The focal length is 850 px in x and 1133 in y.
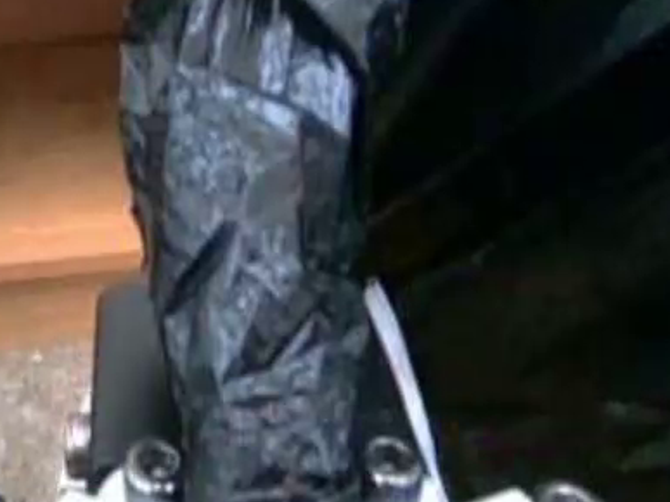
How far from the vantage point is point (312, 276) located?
0.100 meters

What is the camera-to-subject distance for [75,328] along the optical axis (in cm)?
63.8

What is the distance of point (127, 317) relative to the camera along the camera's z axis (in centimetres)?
12.6

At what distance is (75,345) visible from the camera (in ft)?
2.102

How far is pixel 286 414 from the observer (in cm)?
9.6

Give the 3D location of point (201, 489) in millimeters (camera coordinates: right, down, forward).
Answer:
(-15, 20, 94)

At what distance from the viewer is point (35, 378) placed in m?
0.618

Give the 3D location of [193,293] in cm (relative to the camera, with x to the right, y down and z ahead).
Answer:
(-1.6, 0.4, 9.6)

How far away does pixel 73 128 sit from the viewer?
0.723m

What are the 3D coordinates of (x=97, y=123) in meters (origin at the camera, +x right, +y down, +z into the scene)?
(-0.211, -0.085, 0.729)

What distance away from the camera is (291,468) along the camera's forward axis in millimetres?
95

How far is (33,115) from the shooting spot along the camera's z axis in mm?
734
